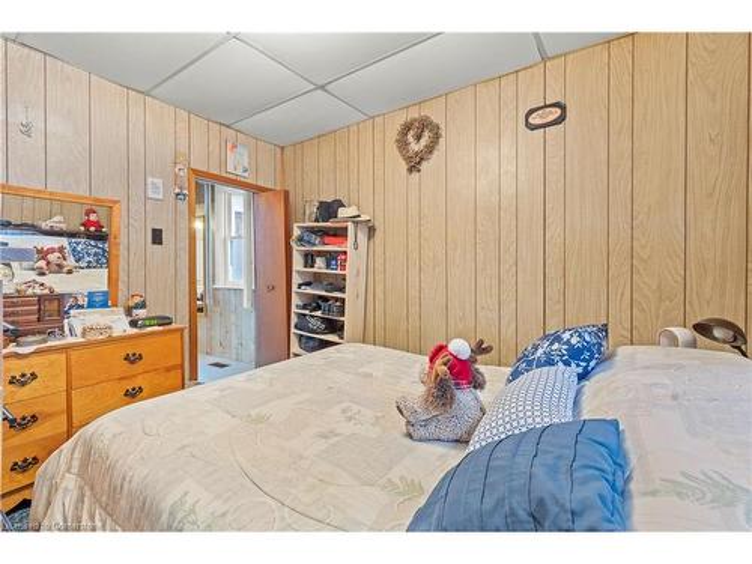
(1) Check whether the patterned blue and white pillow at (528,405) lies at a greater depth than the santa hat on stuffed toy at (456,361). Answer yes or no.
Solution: no
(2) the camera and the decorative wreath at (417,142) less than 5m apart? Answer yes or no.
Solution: yes
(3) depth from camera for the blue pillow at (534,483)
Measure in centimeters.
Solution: approximately 66.9cm
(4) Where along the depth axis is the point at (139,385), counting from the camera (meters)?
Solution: approximately 1.996m
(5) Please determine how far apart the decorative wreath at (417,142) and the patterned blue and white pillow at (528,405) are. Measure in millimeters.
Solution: approximately 1854mm
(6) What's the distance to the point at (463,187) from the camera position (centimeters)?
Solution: approximately 228.3cm
